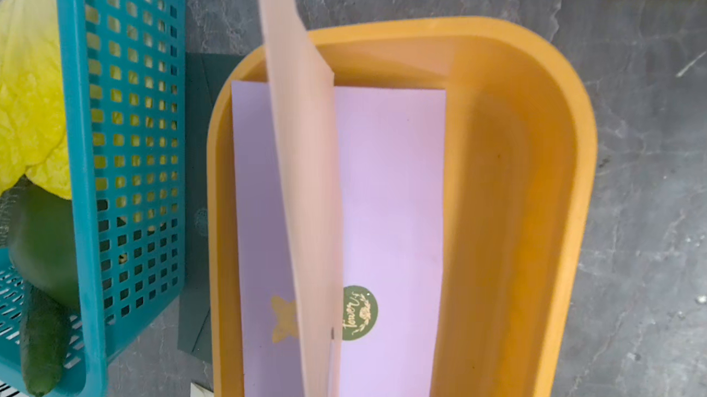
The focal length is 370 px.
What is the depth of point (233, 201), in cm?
18.7
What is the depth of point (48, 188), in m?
0.193
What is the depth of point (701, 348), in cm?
17.5
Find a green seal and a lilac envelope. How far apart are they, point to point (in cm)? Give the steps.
Green seal: at (360, 303), depth ≈ 18.0 cm
Lilac envelope: at (389, 120), depth ≈ 16.6 cm
Difference across the image ≈ 8.0 cm
Depth difference = 18.0 - 16.6 = 1.4 cm
Straight-line distance = sqrt(difference across the image^2 + depth difference^2) = sqrt(8.0^2 + 1.4^2) = 8.1 cm
